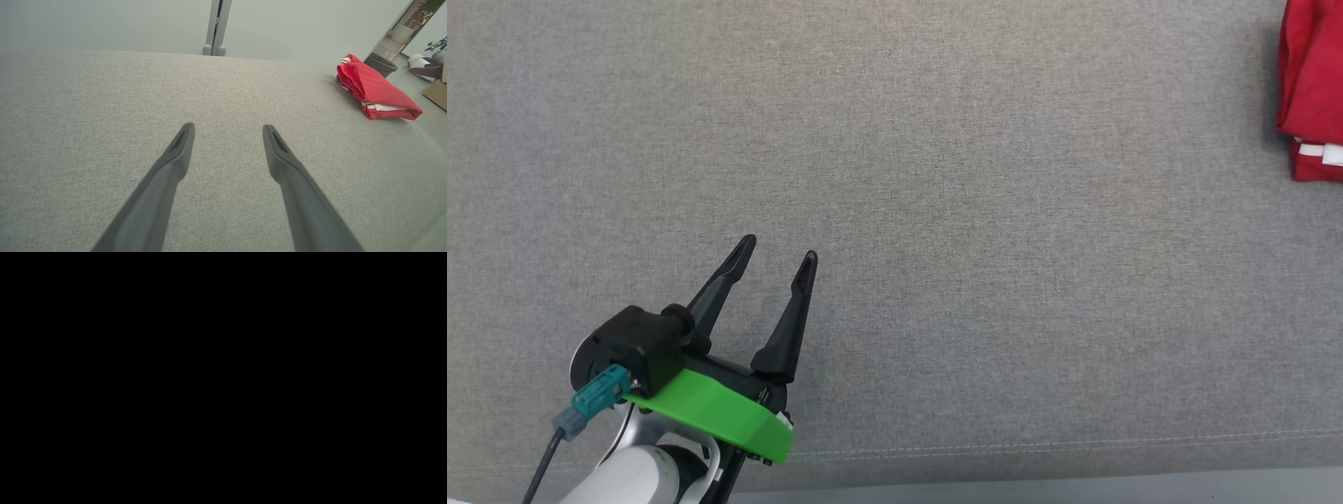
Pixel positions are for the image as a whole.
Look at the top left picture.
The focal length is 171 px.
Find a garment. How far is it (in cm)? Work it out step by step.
Pixel: (375, 89)
Endpoints: (337, 65), (401, 118)
Size in pixels = √((401 - 337)² + (118 - 65)²) = 83 px
True size ≈ 20.0 cm
Distance = focal length · true size / size in pixels = 171 · 20.0 / 83 = 41.2 cm
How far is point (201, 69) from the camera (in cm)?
36.3
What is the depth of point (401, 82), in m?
1.925
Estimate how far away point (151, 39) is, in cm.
68.0
